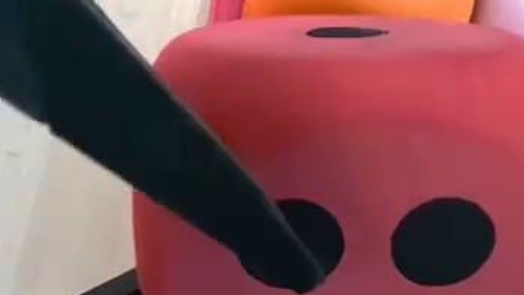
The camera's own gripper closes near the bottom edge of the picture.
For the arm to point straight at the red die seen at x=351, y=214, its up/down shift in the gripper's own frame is 2.8 cm up.
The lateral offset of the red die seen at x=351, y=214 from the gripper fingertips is 0.4 cm to the left.
